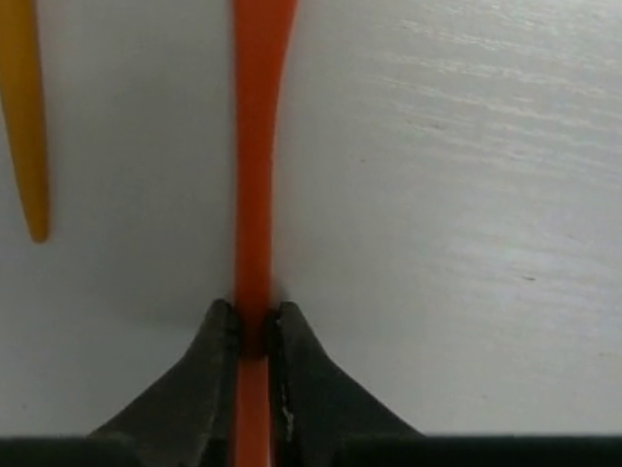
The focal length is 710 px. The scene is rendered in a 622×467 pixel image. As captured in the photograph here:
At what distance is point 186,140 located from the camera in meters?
0.134

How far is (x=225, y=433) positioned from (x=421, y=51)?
78 millimetres

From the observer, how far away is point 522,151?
13.5 centimetres

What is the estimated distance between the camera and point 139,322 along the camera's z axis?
15.2cm

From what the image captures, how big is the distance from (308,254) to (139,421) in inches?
2.61

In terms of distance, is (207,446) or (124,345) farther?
(124,345)

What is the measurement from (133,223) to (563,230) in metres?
0.085

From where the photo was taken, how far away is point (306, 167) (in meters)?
0.136

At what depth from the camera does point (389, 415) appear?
89 mm

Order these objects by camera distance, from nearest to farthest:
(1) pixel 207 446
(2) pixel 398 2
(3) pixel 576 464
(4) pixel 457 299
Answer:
(3) pixel 576 464 < (1) pixel 207 446 < (2) pixel 398 2 < (4) pixel 457 299

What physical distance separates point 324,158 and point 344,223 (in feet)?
0.047

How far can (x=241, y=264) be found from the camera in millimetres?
143

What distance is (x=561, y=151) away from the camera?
0.445 feet

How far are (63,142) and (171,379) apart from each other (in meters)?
0.059

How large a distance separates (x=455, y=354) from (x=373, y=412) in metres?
0.071

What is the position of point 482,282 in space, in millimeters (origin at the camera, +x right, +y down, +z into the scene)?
(35, 10, 148)

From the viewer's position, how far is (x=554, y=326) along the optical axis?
15.2 cm

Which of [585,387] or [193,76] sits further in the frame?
[585,387]

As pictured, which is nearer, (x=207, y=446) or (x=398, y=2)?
(x=207, y=446)

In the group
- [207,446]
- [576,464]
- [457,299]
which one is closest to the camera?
[576,464]

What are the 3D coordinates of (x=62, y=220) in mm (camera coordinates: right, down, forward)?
(-51, -3, 141)

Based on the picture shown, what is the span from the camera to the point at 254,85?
12.8 centimetres

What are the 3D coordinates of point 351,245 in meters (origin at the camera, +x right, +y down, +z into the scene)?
(0.008, 0.002, 0.144)
